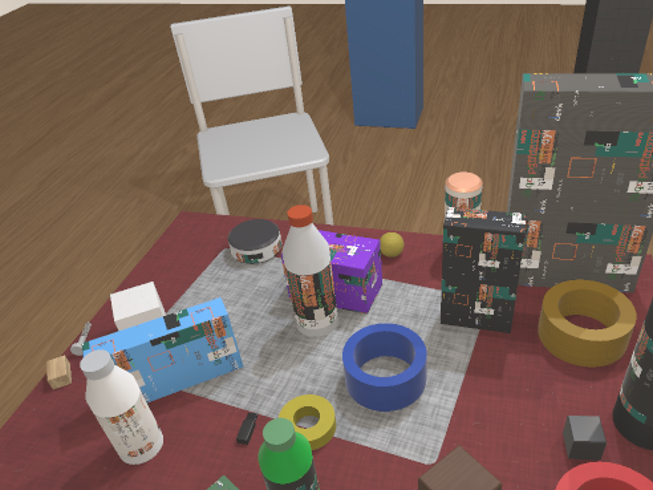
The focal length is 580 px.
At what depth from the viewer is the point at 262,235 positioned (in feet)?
3.138

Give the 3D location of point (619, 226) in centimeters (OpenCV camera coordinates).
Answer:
(38.6, -2.4, 75.2)

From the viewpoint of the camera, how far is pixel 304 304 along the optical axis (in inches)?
30.52

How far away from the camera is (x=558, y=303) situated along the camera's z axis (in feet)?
2.441

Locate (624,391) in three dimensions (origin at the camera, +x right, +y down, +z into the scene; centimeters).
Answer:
(32.7, 16.1, 61.4)

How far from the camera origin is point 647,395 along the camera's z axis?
577 millimetres

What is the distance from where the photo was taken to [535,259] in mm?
814

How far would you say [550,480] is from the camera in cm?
60.1

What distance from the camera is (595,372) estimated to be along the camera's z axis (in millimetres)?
707

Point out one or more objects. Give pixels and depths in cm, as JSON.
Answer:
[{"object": "bottle", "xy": [121, 408], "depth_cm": 62.2}, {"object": "block", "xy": [59, 372], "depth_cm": 78.3}]

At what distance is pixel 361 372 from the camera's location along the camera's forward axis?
2.257 feet
